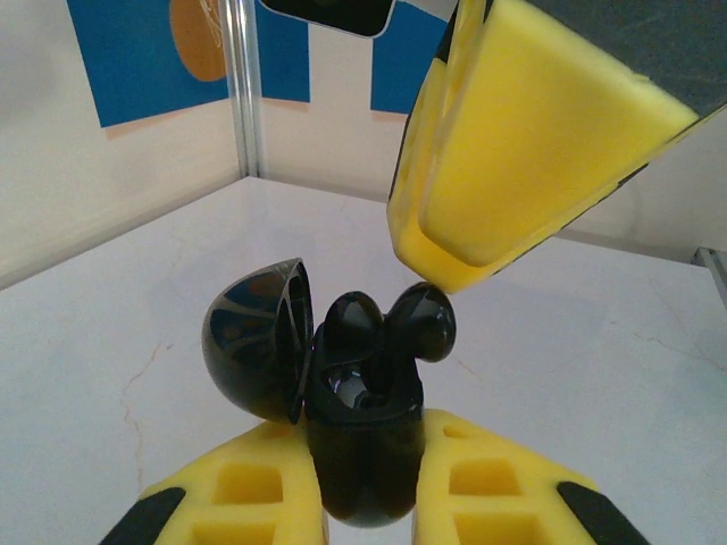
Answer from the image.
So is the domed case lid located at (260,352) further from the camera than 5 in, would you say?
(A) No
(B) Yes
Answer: (A) No
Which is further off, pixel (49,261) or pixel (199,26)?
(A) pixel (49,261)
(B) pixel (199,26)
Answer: (B) pixel (199,26)
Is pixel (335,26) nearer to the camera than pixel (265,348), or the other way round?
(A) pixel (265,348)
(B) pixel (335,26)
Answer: (A) pixel (265,348)
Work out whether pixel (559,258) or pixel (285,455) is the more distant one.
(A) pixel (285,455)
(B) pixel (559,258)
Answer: (B) pixel (559,258)
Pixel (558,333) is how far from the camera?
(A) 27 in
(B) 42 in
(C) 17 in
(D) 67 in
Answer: (C) 17 in
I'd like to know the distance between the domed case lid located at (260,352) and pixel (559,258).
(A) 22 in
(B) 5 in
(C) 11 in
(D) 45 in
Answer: (A) 22 in
